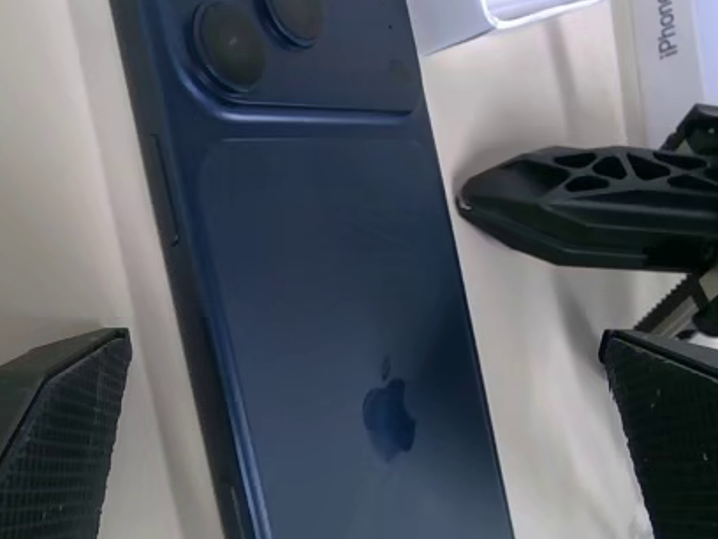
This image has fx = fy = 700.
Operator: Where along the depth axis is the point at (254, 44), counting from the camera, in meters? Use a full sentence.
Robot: From where the picture was taken, the point at (254, 44) is about 0.116 m away.
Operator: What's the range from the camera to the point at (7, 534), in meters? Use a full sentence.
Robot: The estimated depth of the point at (7, 534) from the camera is 0.060 m.
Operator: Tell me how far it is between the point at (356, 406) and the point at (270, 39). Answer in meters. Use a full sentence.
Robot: A straight line from the point at (356, 406) to the point at (270, 39) would be 0.067 m long.
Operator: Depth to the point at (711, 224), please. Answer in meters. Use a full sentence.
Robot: From the look of it, the point at (711, 224) is 0.182 m from the camera.
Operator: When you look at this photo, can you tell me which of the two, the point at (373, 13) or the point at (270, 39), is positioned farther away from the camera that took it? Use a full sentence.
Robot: Given the point at (373, 13) and the point at (270, 39), the farther one from the lens is the point at (373, 13).
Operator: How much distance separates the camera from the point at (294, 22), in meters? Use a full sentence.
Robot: The point at (294, 22) lies at roughly 0.124 m from the camera.
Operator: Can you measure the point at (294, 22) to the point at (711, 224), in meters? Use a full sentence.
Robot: The point at (294, 22) and the point at (711, 224) are 0.120 m apart.
